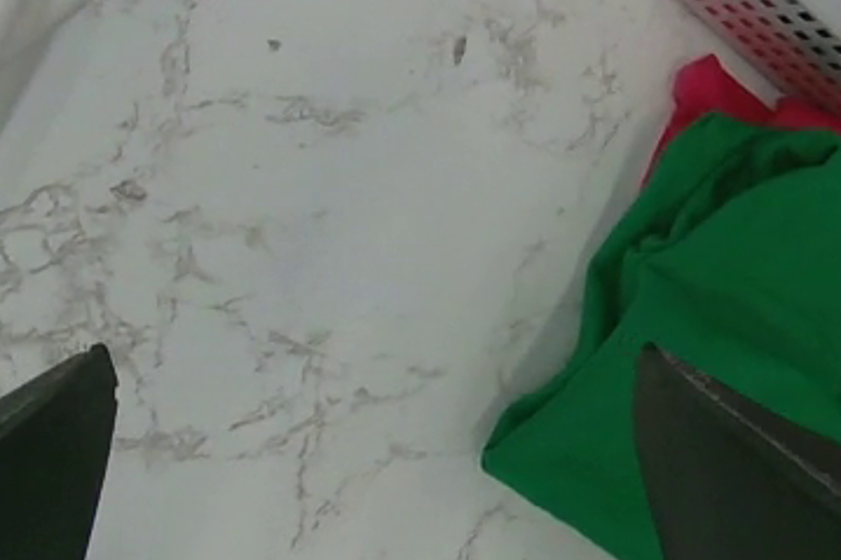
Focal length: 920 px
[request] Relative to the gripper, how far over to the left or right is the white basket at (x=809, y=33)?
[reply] right by 6.8 in
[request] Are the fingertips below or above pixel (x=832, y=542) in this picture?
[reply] above
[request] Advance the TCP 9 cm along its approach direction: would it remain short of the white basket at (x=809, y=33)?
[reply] yes
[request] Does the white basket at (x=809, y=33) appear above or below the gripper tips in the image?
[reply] above
